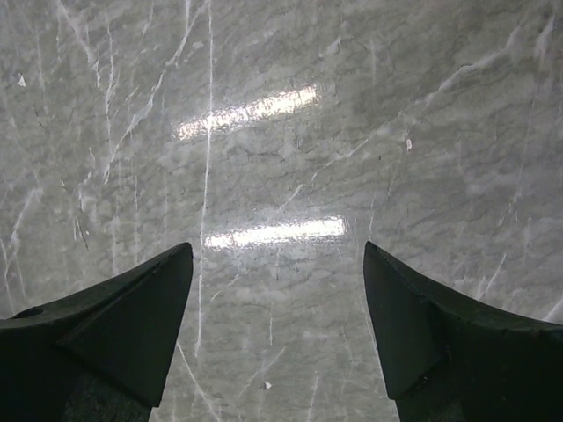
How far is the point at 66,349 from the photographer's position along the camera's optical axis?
6.6 cm

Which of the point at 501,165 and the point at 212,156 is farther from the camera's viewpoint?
the point at 212,156

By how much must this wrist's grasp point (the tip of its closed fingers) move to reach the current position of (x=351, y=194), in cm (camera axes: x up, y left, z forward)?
(2.9, -5.3, 11.0)

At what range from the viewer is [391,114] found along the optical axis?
23.4cm

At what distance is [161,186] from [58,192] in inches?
5.34

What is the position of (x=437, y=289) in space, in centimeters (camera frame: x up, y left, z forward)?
(-2.2, -4.0, 9.3)

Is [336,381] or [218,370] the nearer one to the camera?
[336,381]

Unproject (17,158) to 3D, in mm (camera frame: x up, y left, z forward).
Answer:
(54, 292, 368)

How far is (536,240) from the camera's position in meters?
0.226

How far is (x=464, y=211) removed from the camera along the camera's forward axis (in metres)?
0.236

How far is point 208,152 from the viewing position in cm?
28.8

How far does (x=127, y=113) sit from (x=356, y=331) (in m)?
0.274

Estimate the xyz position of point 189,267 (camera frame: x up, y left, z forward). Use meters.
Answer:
(-0.025, 0.042, 0.146)

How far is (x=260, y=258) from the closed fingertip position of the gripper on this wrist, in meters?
0.155

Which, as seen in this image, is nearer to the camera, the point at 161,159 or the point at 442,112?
the point at 442,112

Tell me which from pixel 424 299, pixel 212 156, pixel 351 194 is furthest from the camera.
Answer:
pixel 212 156

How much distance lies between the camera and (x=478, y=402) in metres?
0.063

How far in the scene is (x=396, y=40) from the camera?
22.0cm

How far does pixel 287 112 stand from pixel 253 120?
0.093 feet

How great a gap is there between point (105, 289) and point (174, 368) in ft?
1.099

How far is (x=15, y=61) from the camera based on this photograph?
330 mm

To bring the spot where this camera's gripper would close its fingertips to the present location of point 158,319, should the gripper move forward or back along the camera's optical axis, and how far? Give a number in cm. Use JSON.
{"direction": "back", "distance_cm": 3.8}

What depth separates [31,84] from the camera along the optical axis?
1.089 feet

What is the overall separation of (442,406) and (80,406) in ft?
0.256

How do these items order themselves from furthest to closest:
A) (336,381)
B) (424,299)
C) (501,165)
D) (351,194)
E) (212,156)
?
(336,381) > (212,156) > (351,194) > (501,165) > (424,299)

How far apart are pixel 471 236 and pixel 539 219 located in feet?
0.137

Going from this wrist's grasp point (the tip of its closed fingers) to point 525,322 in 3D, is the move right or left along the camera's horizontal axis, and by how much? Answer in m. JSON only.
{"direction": "right", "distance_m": 0.053}
